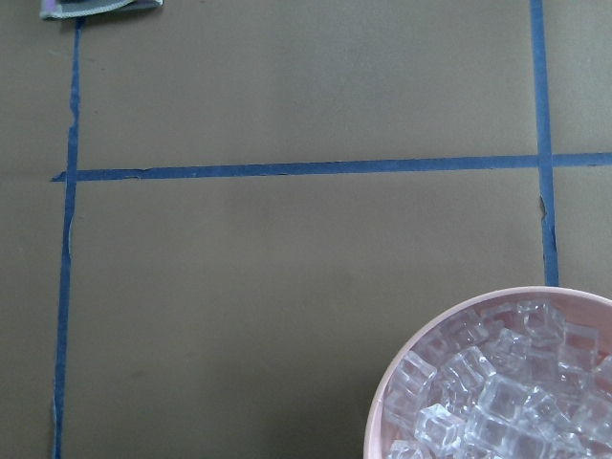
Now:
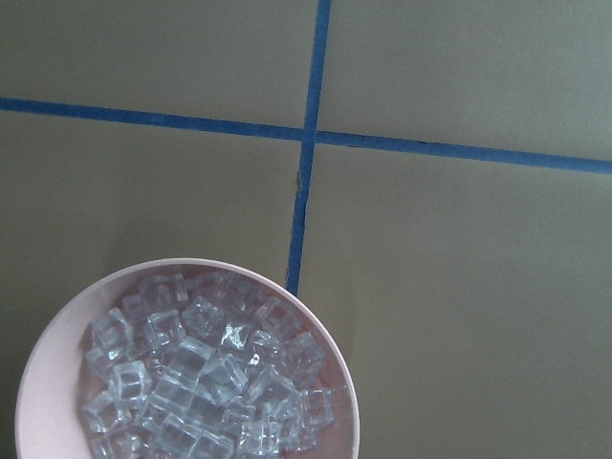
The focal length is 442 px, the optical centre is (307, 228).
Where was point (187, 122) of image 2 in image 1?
[421, 165]
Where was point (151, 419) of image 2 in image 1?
out of view
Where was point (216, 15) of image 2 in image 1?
[434, 62]
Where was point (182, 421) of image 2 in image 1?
out of view
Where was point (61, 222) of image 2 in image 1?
[309, 275]
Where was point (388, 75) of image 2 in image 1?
out of view
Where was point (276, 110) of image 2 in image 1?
[508, 141]
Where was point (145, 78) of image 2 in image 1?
[374, 129]
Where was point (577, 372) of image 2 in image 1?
out of view
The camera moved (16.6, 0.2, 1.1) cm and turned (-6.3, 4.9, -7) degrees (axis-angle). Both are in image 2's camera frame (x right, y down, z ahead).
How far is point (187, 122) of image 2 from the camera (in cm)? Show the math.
Same point in image 1: (421, 165)
Lens distortion: small
With the camera's turn undone = (421, 165) rotated by (6.3, -4.9, 7) degrees = (393, 128)
Shift in x = 393 - 187 = 206 px
Pixels from centre = 393 - 307 = 86 px
Depth = (focal length · move right - pixels from centre · move ahead) / shift = (442 · 16.6 - 86 · 1.1) / 206 = (7337.2 - 94.6) / 206 = 7242.6 / 206 = 35.2 cm
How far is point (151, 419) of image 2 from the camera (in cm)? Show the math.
Same point in image 1: out of view, so can't triangulate
Estimated depth ≈ 29.7 cm
